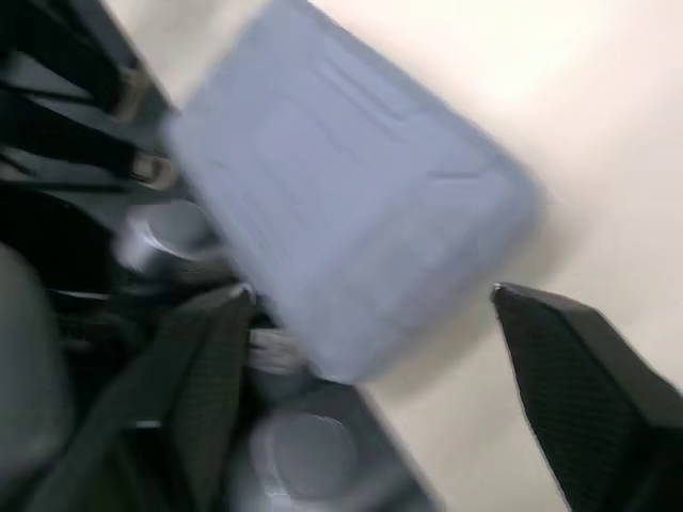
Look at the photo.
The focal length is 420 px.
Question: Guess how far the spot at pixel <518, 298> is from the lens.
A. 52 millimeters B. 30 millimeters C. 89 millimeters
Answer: C. 89 millimeters

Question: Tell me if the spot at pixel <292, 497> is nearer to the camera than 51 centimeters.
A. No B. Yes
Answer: B. Yes

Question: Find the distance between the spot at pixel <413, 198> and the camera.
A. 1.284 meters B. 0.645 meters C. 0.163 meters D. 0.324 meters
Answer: C. 0.163 meters

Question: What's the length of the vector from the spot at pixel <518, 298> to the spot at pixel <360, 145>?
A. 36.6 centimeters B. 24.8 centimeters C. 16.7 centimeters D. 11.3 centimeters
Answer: D. 11.3 centimeters

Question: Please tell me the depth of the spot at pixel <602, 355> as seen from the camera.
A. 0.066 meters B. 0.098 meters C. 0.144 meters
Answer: A. 0.066 meters

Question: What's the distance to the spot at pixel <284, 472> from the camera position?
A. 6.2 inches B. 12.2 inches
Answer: B. 12.2 inches

